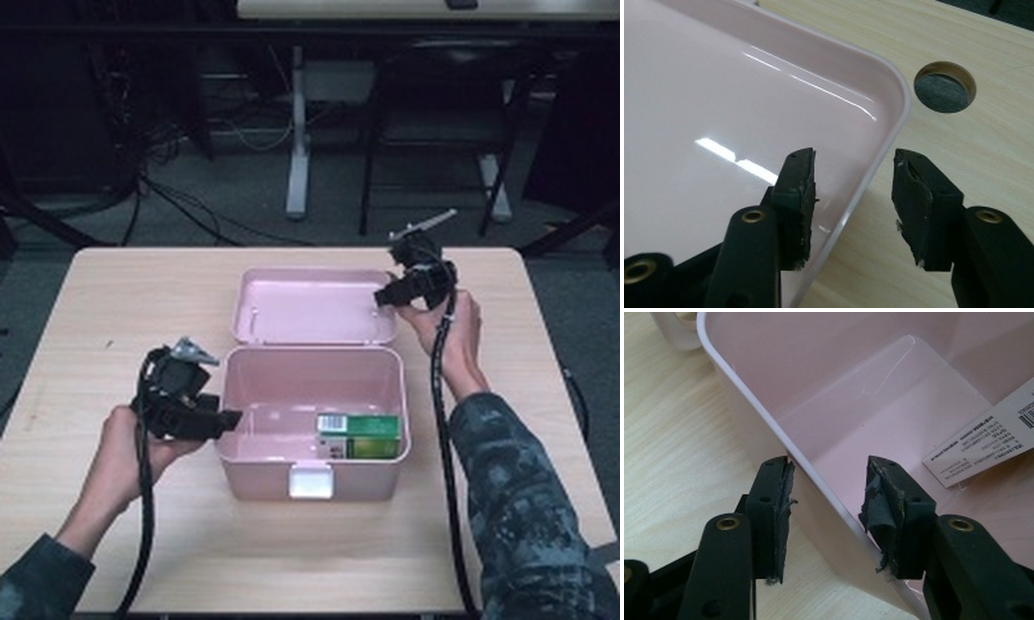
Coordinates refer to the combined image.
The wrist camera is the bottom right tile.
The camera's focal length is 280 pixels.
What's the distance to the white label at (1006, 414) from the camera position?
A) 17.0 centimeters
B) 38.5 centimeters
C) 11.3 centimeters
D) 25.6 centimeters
A
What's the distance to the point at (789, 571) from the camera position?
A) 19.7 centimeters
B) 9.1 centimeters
A
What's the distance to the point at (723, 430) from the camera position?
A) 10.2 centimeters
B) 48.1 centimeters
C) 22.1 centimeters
C
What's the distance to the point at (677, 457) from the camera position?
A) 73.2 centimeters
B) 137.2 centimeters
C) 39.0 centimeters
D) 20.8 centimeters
D
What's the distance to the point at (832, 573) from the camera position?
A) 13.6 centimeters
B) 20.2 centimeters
B
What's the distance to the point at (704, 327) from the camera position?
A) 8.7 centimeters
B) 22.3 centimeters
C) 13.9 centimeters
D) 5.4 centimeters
A
